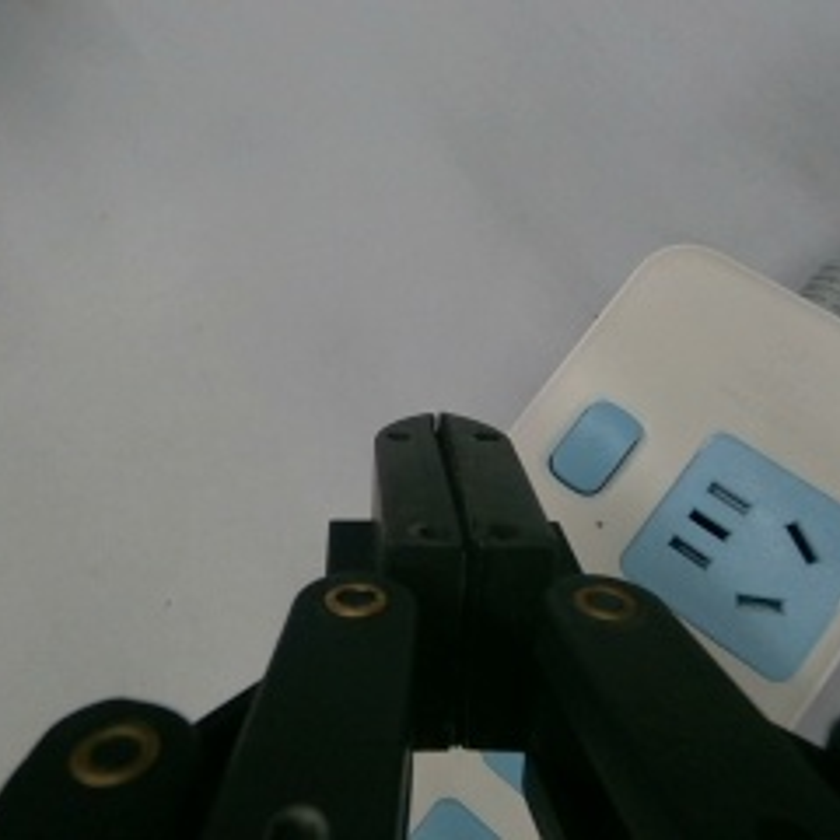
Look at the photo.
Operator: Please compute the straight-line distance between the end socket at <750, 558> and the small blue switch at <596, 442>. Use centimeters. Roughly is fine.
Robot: ~3 cm
